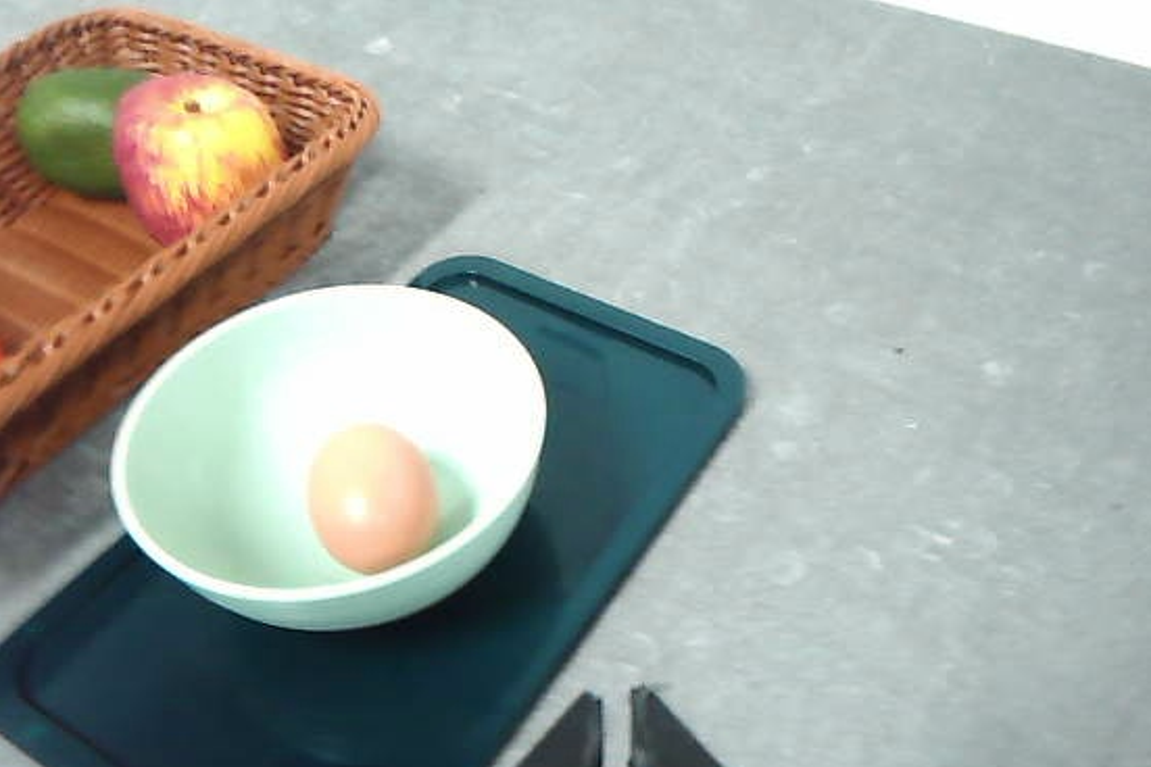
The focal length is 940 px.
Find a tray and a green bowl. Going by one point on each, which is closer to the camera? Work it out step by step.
Tray: at (578, 444), depth ≈ 37.2 cm
Green bowl: at (242, 467), depth ≈ 32.7 cm
Compare the depths: 32.7 < 37.2
Answer: green bowl
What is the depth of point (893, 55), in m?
0.559
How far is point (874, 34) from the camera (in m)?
0.575
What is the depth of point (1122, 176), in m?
0.485
